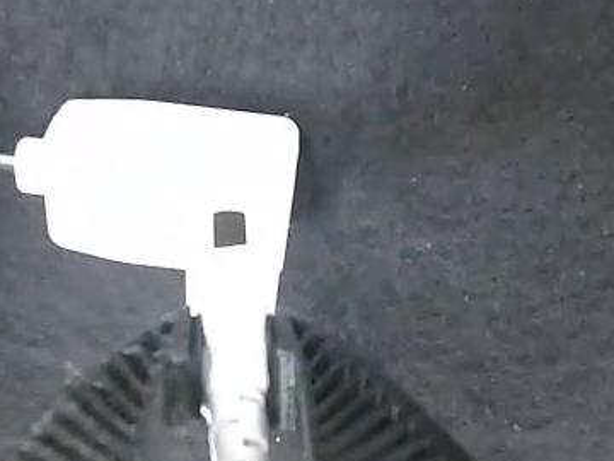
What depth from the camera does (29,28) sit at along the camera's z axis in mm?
148

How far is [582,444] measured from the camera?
0.684 feet

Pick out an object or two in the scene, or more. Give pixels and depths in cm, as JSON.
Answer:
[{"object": "white two-prong plug", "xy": [236, 385], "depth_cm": 12.5}, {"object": "black table cover", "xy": [560, 36], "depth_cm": 14.8}, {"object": "white outlet block", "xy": [167, 183], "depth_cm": 14.7}]

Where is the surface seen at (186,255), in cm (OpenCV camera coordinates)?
(-2.4, 0.5, 15.1)

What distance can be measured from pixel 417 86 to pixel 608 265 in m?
0.063

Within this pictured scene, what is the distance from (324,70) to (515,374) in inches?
3.68

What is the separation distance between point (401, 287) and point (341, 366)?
0.069 meters

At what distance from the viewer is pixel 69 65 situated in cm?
15.2

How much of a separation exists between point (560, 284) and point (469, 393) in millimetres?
39

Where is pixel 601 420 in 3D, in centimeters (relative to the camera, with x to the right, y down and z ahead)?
(7.6, 4.9, 20.3)

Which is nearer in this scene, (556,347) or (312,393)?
(312,393)

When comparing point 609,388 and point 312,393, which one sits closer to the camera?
point 312,393

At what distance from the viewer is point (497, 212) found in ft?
0.556

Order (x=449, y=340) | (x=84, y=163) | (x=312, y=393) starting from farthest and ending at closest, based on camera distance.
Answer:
(x=449, y=340) → (x=84, y=163) → (x=312, y=393)

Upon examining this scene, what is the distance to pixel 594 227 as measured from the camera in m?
0.171

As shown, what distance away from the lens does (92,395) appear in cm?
10.5

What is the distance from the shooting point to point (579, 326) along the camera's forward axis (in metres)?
0.187

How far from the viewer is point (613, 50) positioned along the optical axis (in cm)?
14.9
